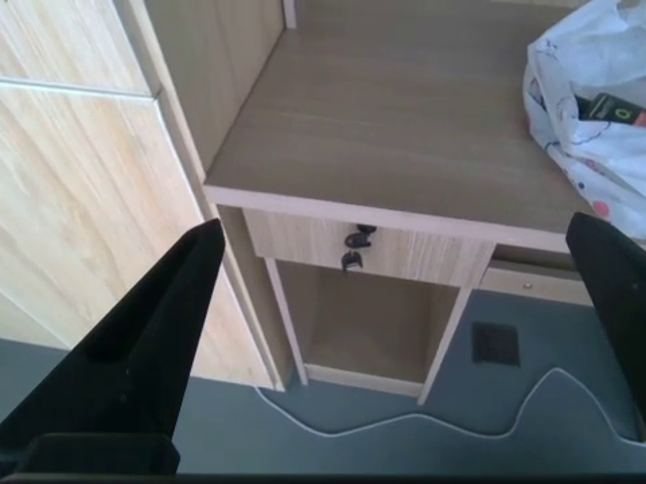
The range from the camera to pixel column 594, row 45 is 538 millimetres.
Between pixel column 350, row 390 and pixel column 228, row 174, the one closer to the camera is pixel column 228, row 174.
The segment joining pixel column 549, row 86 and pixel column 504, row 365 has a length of 785 millimetres.
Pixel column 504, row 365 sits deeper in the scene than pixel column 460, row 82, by 477 millimetres.
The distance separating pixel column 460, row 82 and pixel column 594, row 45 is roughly 165 millimetres.
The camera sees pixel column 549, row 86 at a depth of 471 millimetres.
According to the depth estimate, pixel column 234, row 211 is 565 millimetres from the camera.
